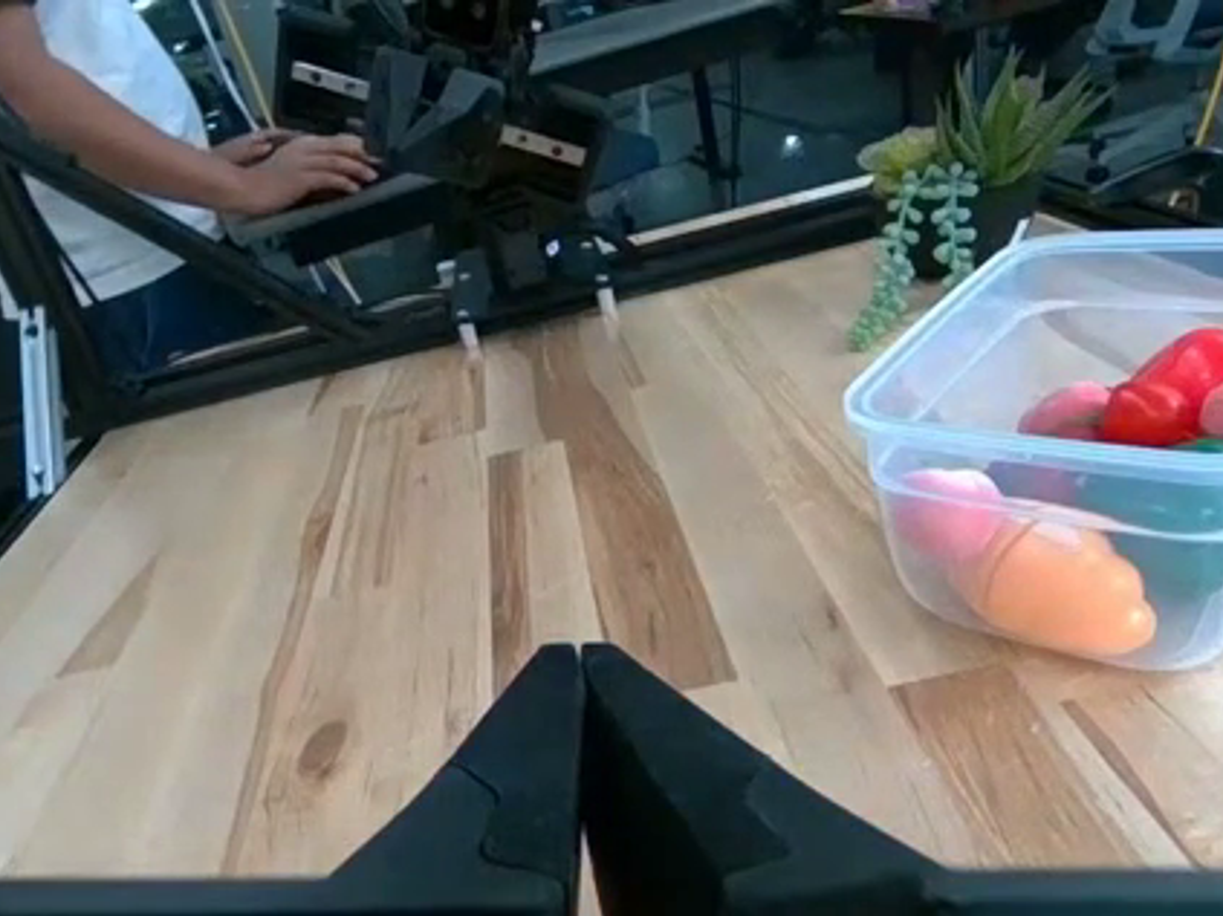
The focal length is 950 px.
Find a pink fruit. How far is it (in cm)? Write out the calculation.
Position in the image: (946, 530)
Edges: (891, 515), (1001, 515)
Size in pixels = 1001 - 891 = 110 px
Actual size ~ 3.3 cm
Distance = focal length * actual size / size in pixels = 950 * 3.3 / 110 = 28.5 cm
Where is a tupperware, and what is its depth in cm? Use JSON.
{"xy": [1079, 301], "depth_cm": 38.1}
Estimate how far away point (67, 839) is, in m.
0.343
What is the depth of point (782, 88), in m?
3.518
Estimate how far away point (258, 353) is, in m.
0.786
